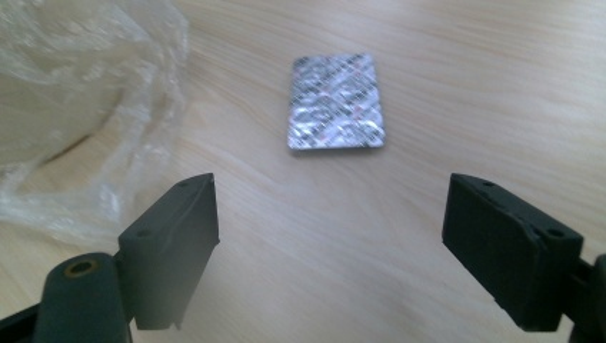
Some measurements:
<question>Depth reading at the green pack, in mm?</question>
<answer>Can't see any green pack</answer>
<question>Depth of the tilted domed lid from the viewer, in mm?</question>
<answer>Not in the image</answer>
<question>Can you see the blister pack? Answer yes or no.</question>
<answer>Yes</answer>
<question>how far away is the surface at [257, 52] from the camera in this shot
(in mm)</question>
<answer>254</answer>
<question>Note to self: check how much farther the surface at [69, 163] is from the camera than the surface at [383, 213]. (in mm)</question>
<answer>38</answer>
